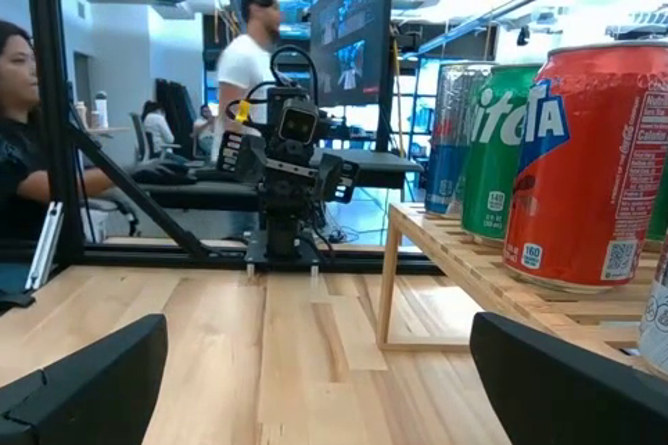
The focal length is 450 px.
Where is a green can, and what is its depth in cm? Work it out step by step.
Location: (499, 99)
Edge pixels: (474, 236), (510, 65)
Apparent size = sqrt((510 - 474)^2 + (236 - 65)^2) = 175 px
Physical size: about 11.7 cm
Distance = focal length * physical size / apparent size = 450 * 11.7 / 175 = 30.1 cm
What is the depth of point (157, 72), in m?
4.693
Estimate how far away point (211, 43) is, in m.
4.725
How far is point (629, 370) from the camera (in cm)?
7.4
